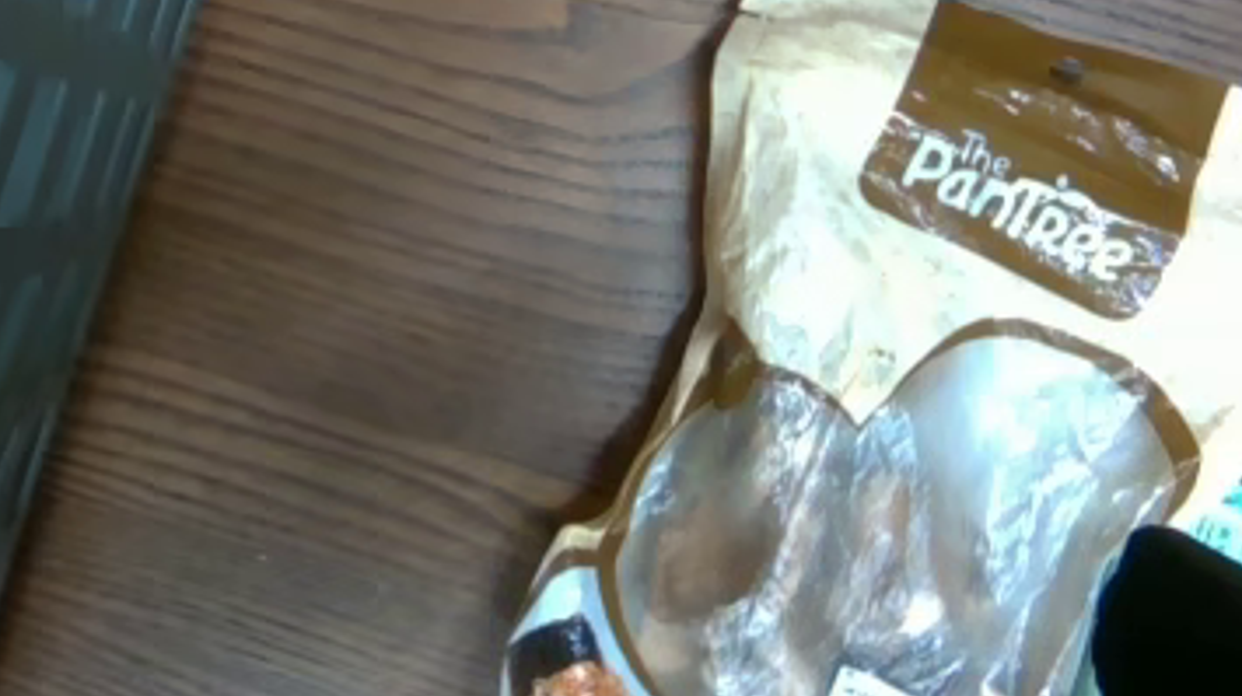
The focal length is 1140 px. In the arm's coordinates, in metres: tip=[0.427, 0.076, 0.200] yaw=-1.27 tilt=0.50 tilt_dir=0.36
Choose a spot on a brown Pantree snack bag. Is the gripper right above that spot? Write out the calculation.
Brown Pantree snack bag: pixel (1054, 243)
Going straight down, the gripper lands at: (513, 352)
Gap right in the picture ≈ 0.126 m
Gap up in the picture ≈ 0.030 m
Picture right, in the arm's axes = (cos(yaw), sin(yaw)) = (cos(-1.27), sin(-1.27)) = (0.296, -0.955)
Picture up, in the arm's axes = (-sin(yaw), cos(yaw)) = (0.955, 0.296)
Move = gap right × picture right + gap up × picture up = 0.126 × (0.296, -0.955) + 0.030 × (0.955, 0.296) = (0.066, -0.111) m
New position = tip + move = (0.427, 0.076) + (0.066, -0.111) = (0.493, -0.035) m
Distance to move = √(0.066² + (-0.111)²) = 0.129 m
Lined up (within 0.02 m)? 0.129 ≥ 0.02, so no
